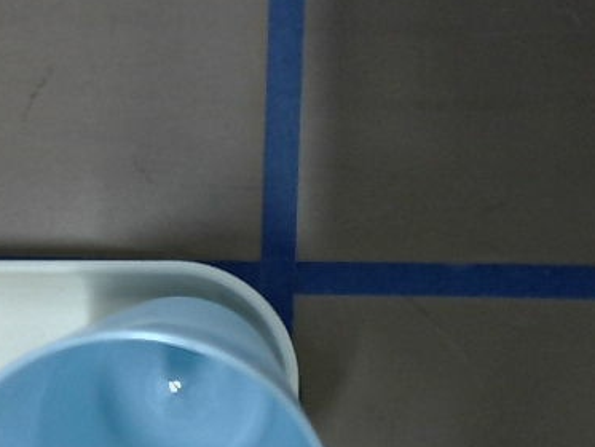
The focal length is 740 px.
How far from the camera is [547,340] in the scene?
21.9cm

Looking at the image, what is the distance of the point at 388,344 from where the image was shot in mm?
218

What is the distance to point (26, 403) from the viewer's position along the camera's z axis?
167mm

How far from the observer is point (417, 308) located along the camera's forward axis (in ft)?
0.712

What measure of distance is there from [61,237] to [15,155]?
2.6cm

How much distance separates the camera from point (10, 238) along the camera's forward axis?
21.0 centimetres

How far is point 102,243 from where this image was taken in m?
0.211

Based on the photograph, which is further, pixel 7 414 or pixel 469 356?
pixel 469 356

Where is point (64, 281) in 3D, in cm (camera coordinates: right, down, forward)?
(-6.7, 1.7, 21.0)

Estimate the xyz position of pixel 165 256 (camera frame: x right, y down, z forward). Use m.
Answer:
(-0.038, 0.009, 0.212)

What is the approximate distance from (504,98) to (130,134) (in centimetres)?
10.6

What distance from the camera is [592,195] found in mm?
216

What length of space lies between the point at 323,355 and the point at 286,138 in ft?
0.210

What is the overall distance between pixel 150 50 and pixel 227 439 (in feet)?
0.373

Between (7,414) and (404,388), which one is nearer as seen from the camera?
(7,414)

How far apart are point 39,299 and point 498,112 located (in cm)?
14.1

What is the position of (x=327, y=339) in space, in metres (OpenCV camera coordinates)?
(0.009, 0.034, 0.217)

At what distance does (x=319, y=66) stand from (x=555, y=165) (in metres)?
0.072

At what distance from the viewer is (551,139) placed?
0.701 ft

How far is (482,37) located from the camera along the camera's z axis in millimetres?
210
